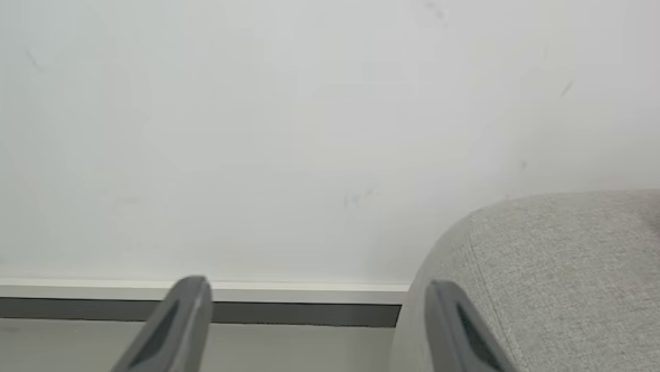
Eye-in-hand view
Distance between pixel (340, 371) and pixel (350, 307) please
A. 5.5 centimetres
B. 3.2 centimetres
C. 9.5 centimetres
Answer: C
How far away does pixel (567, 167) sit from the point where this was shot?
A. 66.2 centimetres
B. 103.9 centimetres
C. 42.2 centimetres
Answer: A
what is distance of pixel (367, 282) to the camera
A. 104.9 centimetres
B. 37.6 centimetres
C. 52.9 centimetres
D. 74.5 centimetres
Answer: D
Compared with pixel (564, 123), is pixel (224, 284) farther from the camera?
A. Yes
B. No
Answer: A
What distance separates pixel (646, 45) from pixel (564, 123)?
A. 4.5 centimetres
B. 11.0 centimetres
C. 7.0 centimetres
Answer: B
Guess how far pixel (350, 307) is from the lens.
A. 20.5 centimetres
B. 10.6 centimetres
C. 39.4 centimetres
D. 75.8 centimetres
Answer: D
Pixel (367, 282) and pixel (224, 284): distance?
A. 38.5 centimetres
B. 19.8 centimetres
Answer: B
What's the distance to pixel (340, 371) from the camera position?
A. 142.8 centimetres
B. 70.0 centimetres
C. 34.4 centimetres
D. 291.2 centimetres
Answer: B
